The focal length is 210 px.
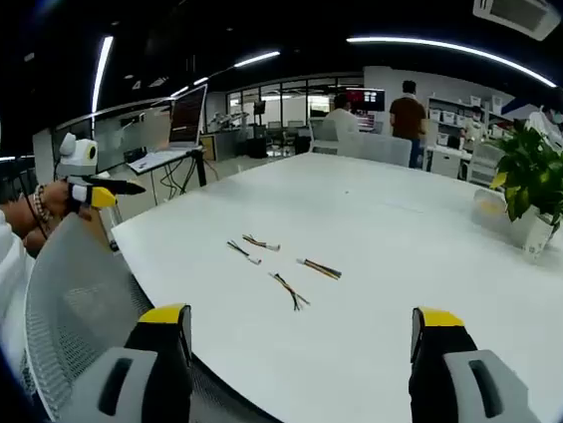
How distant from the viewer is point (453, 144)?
3645 mm

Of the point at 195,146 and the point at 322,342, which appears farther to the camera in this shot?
the point at 195,146

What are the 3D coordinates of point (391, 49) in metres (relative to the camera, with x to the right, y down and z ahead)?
(2.326, -3.652, 3.180)

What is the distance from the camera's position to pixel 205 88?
0.679 meters

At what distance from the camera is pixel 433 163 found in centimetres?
226.4

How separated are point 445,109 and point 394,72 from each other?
1.619 meters

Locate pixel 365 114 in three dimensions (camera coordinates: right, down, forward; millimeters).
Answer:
(1437, -1726, 3228)

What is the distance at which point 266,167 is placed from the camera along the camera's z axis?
3.317 feet

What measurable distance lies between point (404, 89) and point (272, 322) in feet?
9.685

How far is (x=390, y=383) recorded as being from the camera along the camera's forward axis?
5.81 inches

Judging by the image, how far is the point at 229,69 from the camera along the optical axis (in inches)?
174.71

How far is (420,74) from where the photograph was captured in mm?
3624

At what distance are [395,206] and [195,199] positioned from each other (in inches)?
24.81

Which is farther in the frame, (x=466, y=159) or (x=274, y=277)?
(x=466, y=159)

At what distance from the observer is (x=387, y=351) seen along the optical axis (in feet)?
0.612

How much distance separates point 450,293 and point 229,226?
18.72 inches

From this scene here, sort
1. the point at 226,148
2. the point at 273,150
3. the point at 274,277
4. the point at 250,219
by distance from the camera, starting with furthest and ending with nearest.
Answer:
the point at 273,150, the point at 226,148, the point at 250,219, the point at 274,277

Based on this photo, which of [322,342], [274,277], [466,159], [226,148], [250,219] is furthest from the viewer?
[226,148]

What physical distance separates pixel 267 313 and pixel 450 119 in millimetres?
5923

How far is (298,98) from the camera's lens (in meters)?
5.061

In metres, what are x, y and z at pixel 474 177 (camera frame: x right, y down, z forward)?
(2.543, -0.493, 1.900)

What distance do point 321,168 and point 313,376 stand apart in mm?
887

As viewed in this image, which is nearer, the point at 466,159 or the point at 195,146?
the point at 195,146
